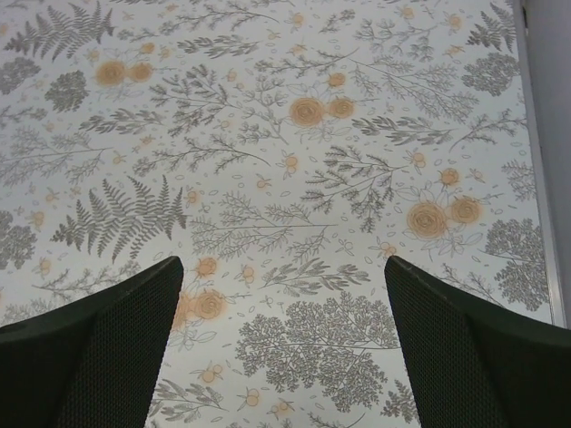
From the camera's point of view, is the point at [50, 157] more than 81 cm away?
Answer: No
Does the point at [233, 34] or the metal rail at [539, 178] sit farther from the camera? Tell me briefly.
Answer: The point at [233, 34], I'd say.
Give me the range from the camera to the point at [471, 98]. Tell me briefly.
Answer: Approximately 40.3 cm.
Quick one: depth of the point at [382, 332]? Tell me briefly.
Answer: Looks like 33.7 cm.
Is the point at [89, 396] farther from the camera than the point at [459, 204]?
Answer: No
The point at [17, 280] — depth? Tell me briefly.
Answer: Close to 38.6 cm.
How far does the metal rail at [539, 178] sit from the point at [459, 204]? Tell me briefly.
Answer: Straight line: 9.0 cm.
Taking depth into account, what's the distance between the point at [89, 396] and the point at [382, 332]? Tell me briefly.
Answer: It's about 30.1 cm.
